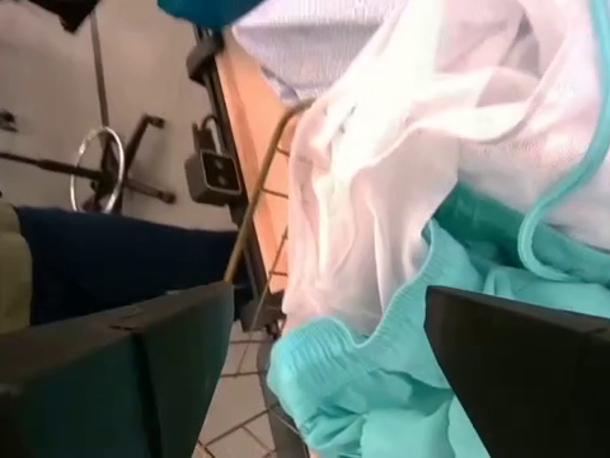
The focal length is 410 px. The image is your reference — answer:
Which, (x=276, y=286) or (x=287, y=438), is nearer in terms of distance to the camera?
(x=287, y=438)

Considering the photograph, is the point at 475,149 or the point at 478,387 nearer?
the point at 478,387

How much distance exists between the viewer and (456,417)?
188 mm

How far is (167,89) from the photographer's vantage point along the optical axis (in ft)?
6.287

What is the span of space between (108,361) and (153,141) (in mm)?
2052

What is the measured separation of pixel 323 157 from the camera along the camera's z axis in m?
0.216

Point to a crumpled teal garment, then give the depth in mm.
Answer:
(407, 333), 194 mm

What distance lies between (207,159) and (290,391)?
241 mm

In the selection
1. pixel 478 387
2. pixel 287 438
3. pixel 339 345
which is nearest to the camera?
pixel 478 387

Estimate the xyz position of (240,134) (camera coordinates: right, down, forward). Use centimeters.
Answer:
(-6.8, -10.0, 43.3)

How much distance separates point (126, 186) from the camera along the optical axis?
1860 millimetres

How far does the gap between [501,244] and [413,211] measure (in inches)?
2.11

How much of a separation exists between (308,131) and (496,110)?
9.4 centimetres

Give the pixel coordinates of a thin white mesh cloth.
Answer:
[442, 140]

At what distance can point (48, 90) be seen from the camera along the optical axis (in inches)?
105.43

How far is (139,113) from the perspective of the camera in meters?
2.029

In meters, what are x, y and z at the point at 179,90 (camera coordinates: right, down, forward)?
(-0.571, -0.627, 1.857)

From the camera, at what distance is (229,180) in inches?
15.98

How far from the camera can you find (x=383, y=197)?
0.185 meters
